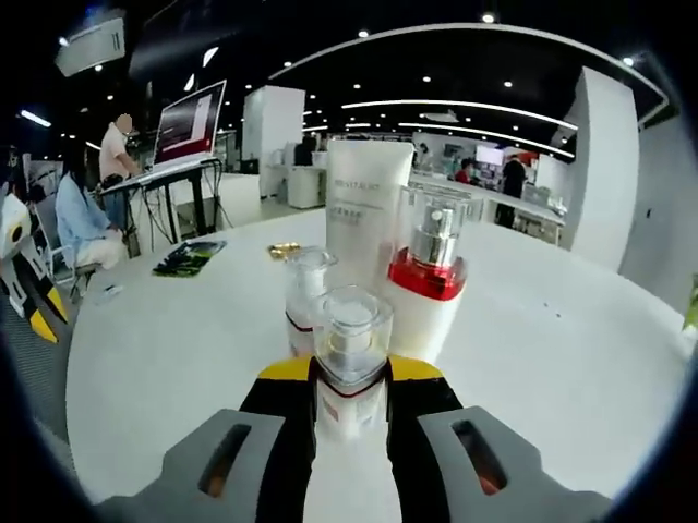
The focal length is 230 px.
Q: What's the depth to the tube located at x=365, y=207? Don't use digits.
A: five inches
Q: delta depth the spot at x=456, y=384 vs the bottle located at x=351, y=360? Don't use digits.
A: four inches
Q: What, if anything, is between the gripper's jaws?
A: A small bottle with a clear cap
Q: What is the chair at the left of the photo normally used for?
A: It is used for sitting on.
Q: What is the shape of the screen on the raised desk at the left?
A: Flat and rectangular
